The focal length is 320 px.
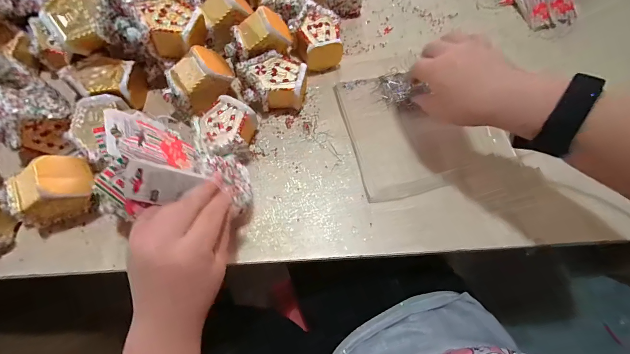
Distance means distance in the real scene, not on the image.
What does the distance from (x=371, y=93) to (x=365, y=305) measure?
36.6 centimetres

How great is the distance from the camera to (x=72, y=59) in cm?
37.4

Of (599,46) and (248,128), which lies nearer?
(248,128)

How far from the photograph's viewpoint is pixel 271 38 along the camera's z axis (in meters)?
0.382

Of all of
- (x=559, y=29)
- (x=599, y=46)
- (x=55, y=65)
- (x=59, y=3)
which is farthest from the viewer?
(x=599, y=46)

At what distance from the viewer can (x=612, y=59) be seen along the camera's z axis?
2.163 ft

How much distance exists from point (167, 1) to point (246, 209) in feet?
0.830

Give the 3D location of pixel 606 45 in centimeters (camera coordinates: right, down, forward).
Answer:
(61.1, -27.6, 66.4)

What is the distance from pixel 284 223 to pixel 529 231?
0.949 ft

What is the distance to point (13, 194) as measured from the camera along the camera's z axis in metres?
0.307

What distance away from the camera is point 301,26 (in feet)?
1.346

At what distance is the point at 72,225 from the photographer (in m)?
0.349

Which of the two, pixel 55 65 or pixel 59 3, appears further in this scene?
pixel 55 65

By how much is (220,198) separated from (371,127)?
0.222m

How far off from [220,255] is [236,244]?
3.03 inches

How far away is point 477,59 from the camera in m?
0.308

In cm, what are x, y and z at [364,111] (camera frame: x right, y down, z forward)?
(6.6, -8.7, 42.1)

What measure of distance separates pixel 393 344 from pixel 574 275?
1.123 m

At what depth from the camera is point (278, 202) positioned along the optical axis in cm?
37.2

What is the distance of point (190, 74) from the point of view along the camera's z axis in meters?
0.355

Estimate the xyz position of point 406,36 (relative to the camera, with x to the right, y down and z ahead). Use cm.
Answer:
(13.7, -20.9, 47.3)

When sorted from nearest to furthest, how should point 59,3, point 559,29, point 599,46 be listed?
point 59,3 → point 559,29 → point 599,46

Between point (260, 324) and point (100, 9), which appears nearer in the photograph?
point (100, 9)
